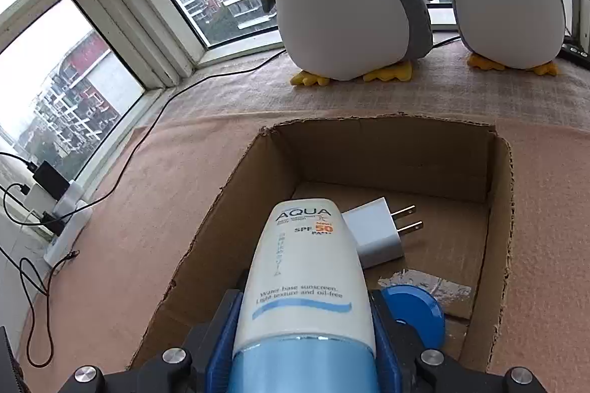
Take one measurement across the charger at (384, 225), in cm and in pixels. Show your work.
True size ~ 3.8 cm
Endpoints: (375, 199), (397, 258)
Apparent size = sqrt((397 - 375)**2 + (258 - 199)**2) = 63 px
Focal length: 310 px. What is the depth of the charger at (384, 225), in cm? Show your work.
Depth = focal length * true size / apparent size = 310 * 3.8 / 63 = 18.7 cm
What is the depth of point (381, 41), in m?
0.272
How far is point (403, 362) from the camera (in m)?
0.075
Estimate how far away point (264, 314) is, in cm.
9.0
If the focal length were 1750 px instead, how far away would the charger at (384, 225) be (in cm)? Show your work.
Depth = focal length * true size / apparent size = 1750 * 3.8 / 63 = 105.6 cm
